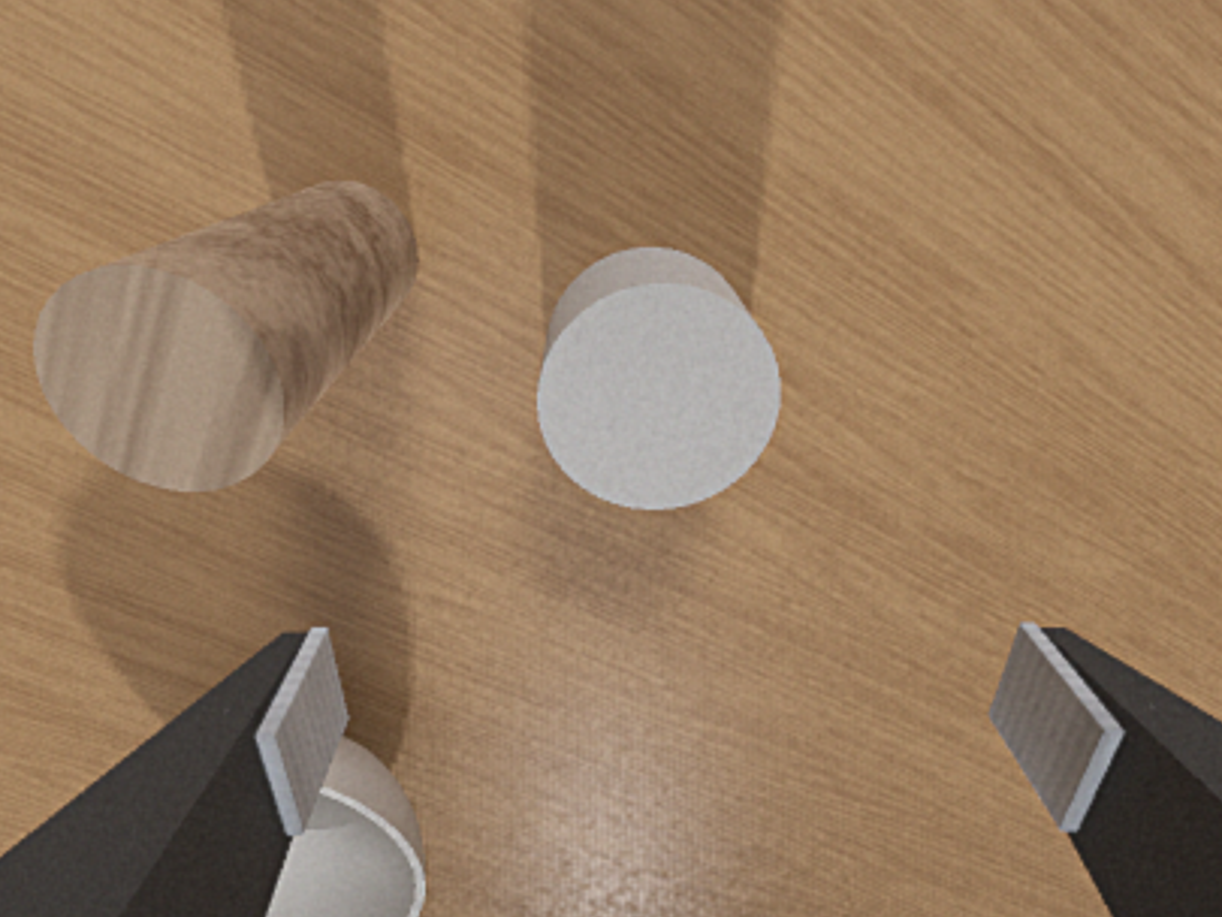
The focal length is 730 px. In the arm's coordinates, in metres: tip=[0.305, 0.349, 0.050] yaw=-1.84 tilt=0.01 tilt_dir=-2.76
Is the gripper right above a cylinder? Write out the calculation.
Cylinder: at (656, 381)
Spot straight below the gripper: (640, 452)
Error right in the image ≈ 0.003 m
Error up in the image ≈ 0.016 m
Image right, in the arm's axes = (cos(yaw), sin(yaw)) = (cos(-1.84), sin(-1.84)) = (-0.266, -0.964)
Image up, in the arm's axes = (-sin(yaw), cos(yaw)) = (0.964, -0.266)
Move = error right * image right + error up * image up = 0.003 * (-0.266, -0.964) + 0.016 * (0.964, -0.266) = (0.015, -0.007) m
Goal = tip + move = (0.305, 0.349) + (0.015, -0.007) = (0.320, 0.342) m
Length of the move = sqrt(0.015^2 + (-0.007)^2) = 0.017 m
Lined up (within 0.02 m)? 0.017 < 0.02, so yes
